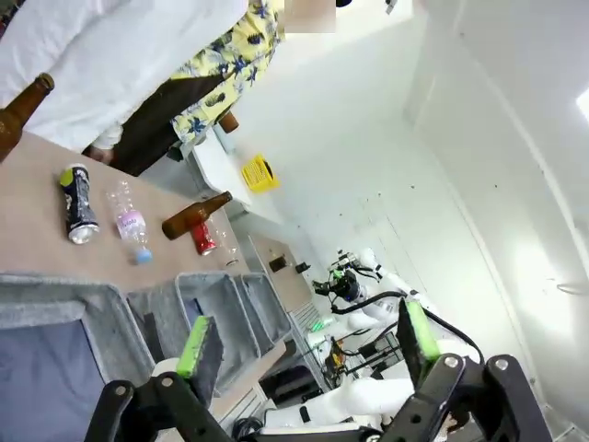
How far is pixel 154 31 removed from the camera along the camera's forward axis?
0.541 meters

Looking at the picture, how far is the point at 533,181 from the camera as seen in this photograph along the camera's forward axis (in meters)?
1.852

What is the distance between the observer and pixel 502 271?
8.881ft

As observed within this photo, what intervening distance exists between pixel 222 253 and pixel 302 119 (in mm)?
2041

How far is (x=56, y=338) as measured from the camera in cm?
33.8

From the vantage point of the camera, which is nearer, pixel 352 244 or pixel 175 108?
pixel 175 108

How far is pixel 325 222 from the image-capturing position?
3.428 m

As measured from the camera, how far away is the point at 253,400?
40.47 inches

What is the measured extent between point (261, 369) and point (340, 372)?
1.437 m

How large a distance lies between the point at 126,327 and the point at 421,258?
3054 mm

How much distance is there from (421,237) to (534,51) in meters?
2.107

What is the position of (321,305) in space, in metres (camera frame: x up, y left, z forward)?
(-0.740, -0.251, 3.052)

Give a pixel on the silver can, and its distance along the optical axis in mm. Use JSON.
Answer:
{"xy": [79, 203], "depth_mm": 460}

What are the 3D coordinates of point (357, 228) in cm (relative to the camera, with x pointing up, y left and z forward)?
(-2.8, -63.2, 332.2)

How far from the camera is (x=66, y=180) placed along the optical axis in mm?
469

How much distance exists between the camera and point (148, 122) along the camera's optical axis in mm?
1036

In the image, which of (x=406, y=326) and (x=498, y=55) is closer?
(x=406, y=326)

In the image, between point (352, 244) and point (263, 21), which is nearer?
point (263, 21)
